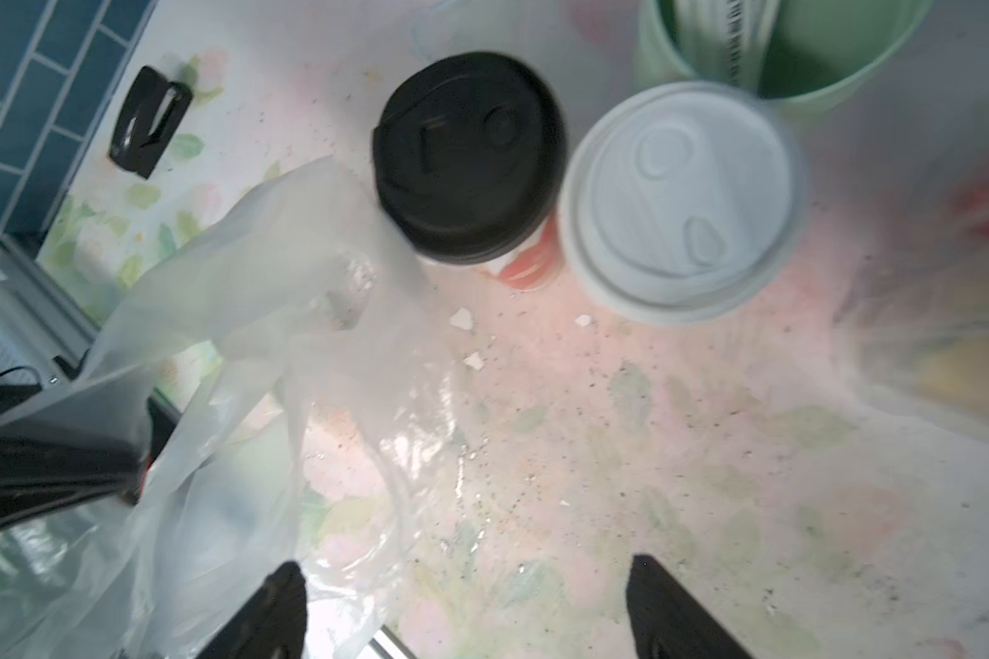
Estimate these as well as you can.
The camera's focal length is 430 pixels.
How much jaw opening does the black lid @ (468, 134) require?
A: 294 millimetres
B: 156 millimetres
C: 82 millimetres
C
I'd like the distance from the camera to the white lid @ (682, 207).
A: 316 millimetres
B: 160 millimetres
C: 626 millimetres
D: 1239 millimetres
B
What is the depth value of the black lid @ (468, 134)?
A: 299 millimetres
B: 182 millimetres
B
